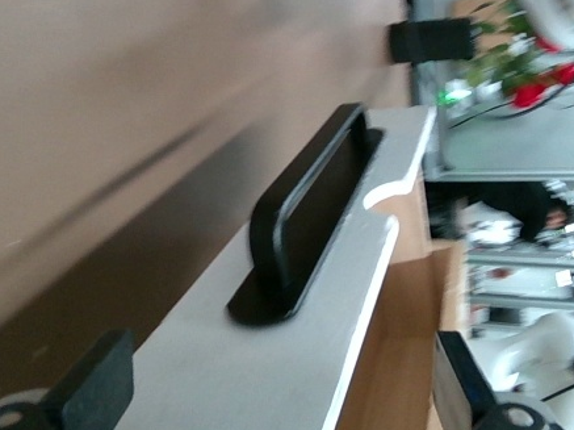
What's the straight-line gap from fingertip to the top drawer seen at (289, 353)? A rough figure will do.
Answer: About 3 cm
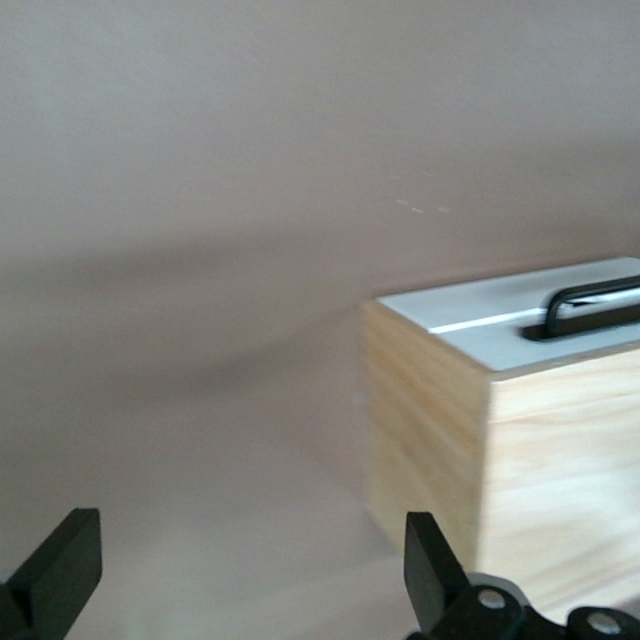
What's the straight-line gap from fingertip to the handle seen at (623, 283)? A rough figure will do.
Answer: About 37 cm
